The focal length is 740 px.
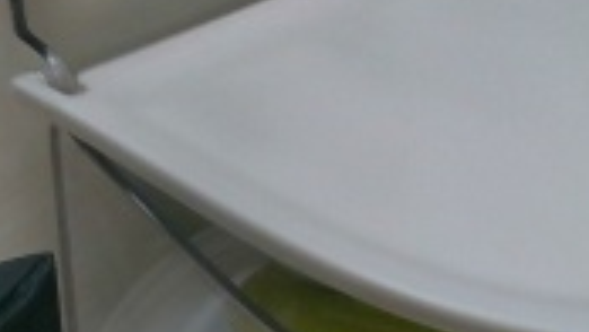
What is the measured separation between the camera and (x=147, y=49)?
0.10 metres

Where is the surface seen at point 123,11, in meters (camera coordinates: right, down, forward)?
(-0.024, -0.021, 0.104)

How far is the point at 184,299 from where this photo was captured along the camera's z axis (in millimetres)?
135

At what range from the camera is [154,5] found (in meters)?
0.11

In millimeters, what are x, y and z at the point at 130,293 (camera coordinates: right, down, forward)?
(-30, 23, 131)

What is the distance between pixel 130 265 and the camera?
0.13 meters

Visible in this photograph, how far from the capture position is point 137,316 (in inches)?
5.29

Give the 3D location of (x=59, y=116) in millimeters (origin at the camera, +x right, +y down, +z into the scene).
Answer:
(-29, -6, 89)

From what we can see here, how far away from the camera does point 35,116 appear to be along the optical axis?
0.10 metres

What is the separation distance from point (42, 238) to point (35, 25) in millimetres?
41

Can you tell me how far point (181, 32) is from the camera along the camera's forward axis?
10.5 centimetres

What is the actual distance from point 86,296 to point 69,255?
1.1 cm

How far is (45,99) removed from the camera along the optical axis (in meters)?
0.09

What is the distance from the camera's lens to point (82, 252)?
11.8 centimetres
